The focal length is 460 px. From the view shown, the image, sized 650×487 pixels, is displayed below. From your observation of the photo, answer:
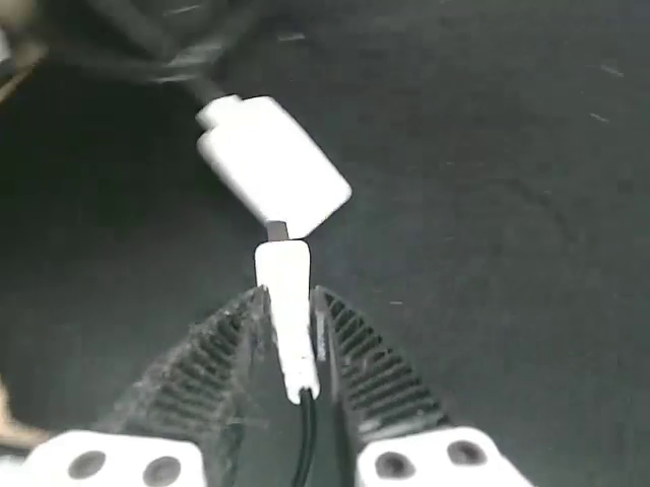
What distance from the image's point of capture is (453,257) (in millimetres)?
210

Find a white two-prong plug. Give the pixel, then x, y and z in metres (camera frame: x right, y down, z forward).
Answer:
[286,314], at (-0.009, 0.021, 0.124)

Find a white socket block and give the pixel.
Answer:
(273, 167)

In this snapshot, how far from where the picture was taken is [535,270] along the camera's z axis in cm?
22.2

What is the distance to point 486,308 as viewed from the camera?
0.709ft

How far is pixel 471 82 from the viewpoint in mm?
209

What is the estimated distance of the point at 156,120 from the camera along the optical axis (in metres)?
0.18

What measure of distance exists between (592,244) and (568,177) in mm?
36

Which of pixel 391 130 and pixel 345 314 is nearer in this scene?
pixel 345 314

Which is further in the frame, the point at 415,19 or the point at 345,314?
the point at 415,19

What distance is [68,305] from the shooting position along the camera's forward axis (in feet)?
0.56

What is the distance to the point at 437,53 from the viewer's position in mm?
204

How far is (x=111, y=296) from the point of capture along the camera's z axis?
175 mm

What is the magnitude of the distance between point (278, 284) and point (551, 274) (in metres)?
0.16

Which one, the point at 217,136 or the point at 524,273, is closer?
the point at 217,136

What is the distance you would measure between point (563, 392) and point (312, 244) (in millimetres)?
149

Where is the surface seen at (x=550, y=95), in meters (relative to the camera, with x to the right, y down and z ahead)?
(0.110, -0.067, 0.220)

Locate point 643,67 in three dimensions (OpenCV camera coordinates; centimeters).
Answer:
(16.5, -8.6, 23.4)
